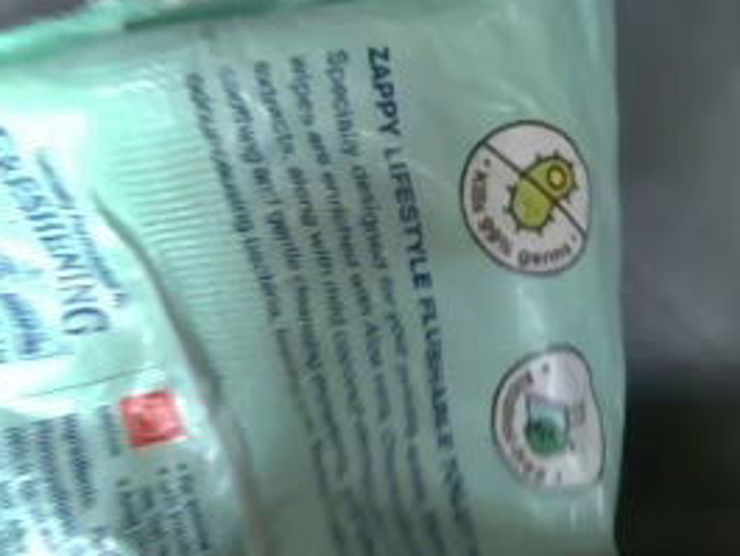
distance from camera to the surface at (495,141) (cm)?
8cm
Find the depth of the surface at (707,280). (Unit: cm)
10cm
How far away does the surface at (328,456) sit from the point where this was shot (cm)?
9cm
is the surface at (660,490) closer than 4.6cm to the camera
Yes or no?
No
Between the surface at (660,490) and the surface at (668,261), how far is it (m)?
0.03m
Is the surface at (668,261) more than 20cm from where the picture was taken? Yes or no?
No
